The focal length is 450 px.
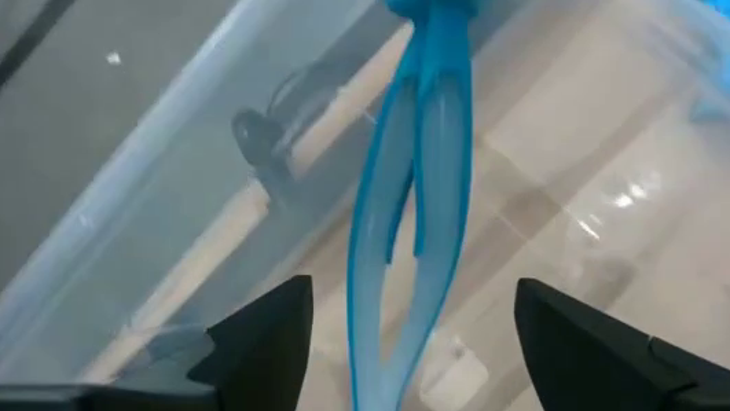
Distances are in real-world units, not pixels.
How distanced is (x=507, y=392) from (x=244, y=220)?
183mm

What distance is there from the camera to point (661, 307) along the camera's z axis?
8.51 inches

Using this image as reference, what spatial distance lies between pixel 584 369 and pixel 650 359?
0.013 meters

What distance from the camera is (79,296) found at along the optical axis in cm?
31.0

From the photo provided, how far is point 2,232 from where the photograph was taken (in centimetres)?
145.7

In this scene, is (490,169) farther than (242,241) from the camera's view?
No

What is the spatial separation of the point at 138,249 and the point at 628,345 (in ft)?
0.985

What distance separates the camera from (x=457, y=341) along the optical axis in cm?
23.9

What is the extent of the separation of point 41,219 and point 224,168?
1.469 m

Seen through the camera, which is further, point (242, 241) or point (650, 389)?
point (242, 241)

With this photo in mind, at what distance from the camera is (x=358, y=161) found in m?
0.262

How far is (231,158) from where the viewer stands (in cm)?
28.7

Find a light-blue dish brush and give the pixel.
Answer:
(413, 234)

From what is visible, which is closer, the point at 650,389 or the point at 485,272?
the point at 650,389

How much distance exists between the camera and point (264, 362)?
0.233ft

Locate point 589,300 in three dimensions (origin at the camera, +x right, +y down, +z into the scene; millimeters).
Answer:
(117, 49, 224)

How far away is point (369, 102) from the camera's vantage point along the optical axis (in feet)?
0.867

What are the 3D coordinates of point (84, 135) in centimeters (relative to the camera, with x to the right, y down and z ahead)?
(-87.0, -21.7, 141.8)
